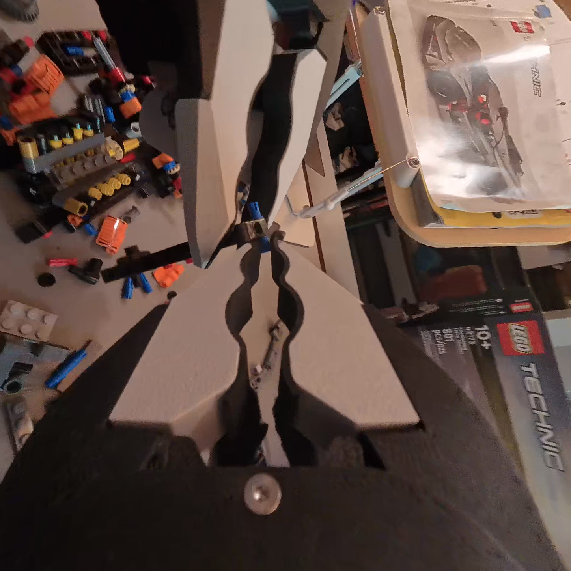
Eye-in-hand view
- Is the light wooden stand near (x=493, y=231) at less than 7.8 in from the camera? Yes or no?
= No.
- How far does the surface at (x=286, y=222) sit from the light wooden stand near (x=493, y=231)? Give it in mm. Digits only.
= 239
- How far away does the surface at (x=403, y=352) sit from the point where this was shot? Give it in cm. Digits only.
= 8.2
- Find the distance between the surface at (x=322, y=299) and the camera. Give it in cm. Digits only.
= 9.8
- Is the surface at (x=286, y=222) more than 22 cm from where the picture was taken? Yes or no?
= Yes.
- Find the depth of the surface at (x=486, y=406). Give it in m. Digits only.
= 0.423
